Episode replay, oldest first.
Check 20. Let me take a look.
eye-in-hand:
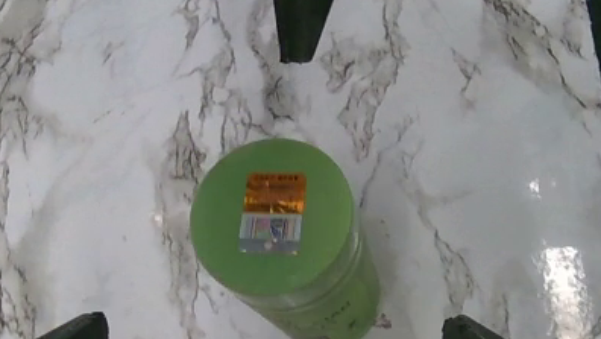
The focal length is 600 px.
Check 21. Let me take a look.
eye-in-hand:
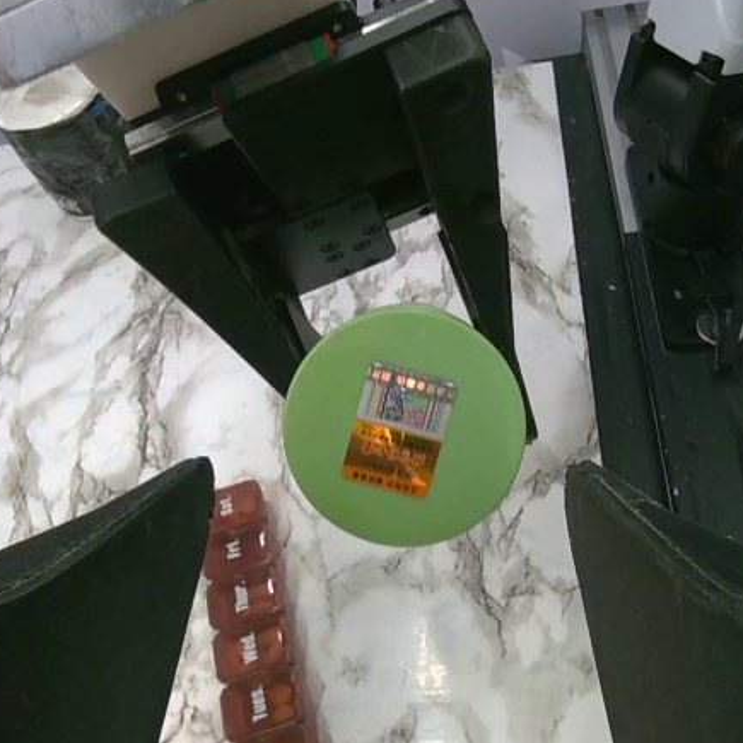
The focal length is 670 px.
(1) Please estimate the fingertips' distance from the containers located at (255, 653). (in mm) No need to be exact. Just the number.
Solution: 242
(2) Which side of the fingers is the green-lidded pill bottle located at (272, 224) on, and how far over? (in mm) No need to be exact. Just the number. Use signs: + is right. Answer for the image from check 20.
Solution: -1
